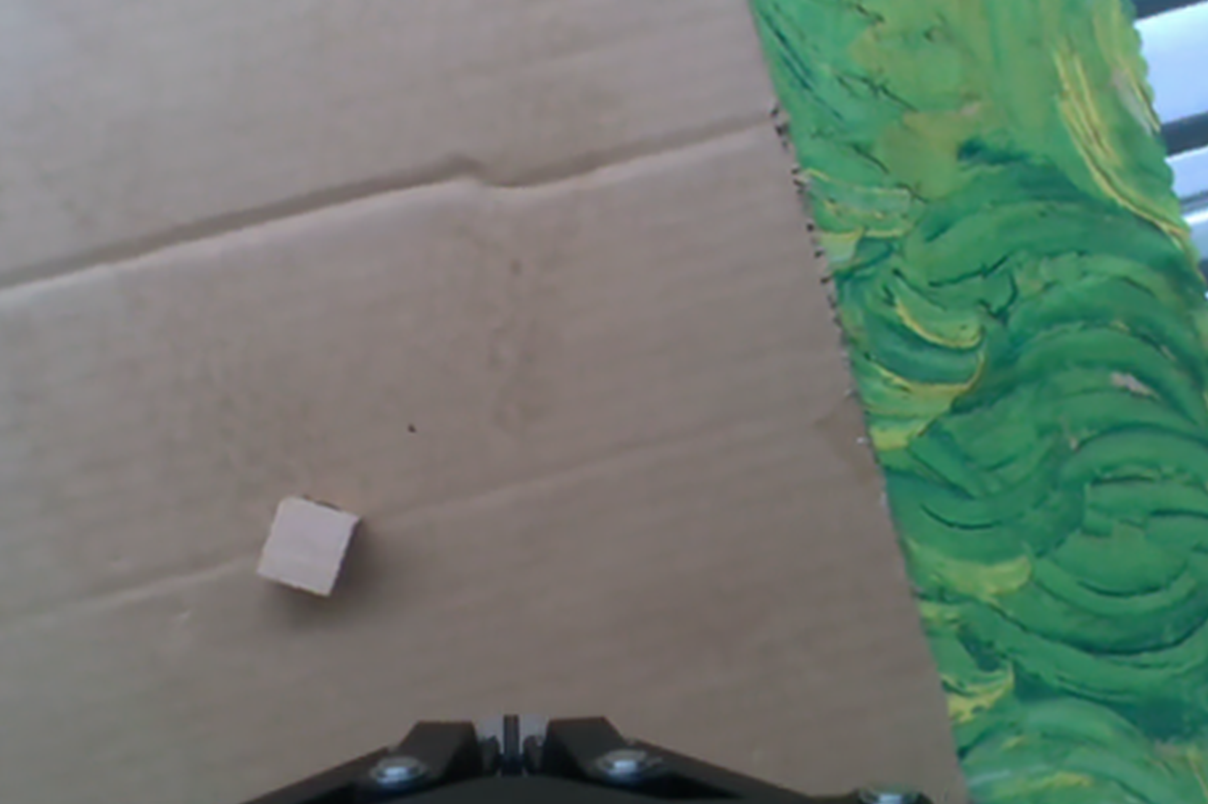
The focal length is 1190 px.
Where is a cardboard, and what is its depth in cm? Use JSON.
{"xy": [217, 230], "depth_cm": 31.9}
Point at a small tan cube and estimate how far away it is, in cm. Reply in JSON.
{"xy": [309, 533], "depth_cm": 30.4}
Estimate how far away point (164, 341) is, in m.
0.319
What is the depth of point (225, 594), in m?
0.320
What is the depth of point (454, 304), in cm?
32.2
